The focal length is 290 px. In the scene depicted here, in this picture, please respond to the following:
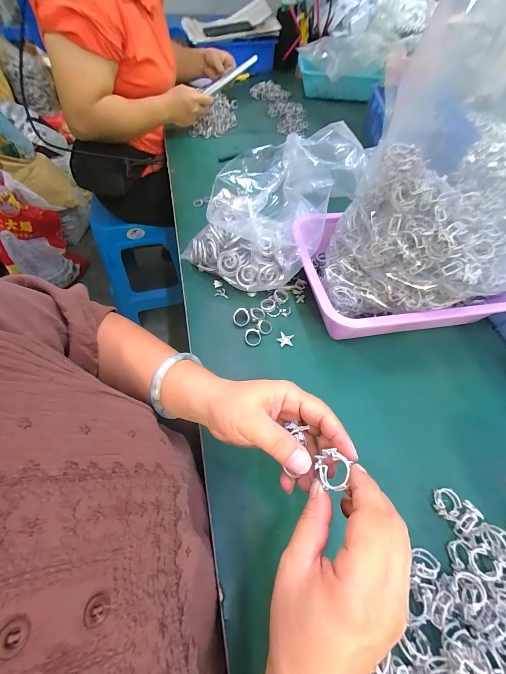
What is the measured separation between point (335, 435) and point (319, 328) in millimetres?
232

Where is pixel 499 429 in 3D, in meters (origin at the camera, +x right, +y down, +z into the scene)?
(0.308, 0.116, 0.365)

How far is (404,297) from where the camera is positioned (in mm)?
355

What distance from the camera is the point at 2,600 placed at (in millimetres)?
131

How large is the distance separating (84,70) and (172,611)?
0.82 meters

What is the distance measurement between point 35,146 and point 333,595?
1.82 metres

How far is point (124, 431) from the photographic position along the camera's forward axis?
21.2 cm

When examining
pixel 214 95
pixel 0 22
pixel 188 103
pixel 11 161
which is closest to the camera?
pixel 188 103

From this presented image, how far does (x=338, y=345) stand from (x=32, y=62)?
2552 mm

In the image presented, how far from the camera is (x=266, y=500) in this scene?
0.31m

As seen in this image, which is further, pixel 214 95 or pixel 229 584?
pixel 214 95

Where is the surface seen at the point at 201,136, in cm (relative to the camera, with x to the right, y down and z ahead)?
(-13.1, -50.9, 74.1)

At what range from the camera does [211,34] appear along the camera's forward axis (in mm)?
890

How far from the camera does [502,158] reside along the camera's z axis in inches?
26.45

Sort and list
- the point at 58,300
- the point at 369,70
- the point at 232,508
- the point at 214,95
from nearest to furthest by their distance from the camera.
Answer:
1. the point at 58,300
2. the point at 232,508
3. the point at 214,95
4. the point at 369,70

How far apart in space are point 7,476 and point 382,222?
0.37 meters

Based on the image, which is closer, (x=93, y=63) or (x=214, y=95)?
(x=93, y=63)

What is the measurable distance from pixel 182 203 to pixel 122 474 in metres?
0.55

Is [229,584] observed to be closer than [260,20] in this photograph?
Yes

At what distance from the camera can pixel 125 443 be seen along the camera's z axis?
8.12 inches

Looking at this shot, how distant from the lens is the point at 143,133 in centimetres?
71.2

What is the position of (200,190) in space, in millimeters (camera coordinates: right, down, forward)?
(-108, -304, 604)

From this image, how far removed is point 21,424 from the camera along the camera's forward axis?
0.539ft
